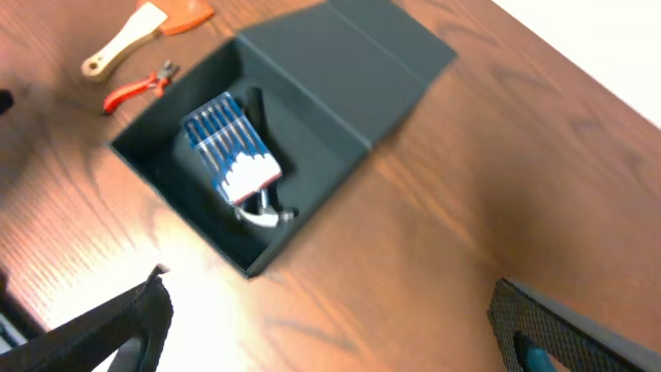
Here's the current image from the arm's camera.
Prompt: Going 20 centimeters along the direction the fingers point: short of the box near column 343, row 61 still?
[A] No
[B] Yes
Response: [B]

Prompt: How much up-down offset separates the box from the TCP's approach line in the tool frame?
[A] up: 3.7 centimeters
[B] down: 3.7 centimeters
Response: [A]

Prompt: Is the box to the gripper's left or to its right?
[A] right
[B] left
Response: [A]

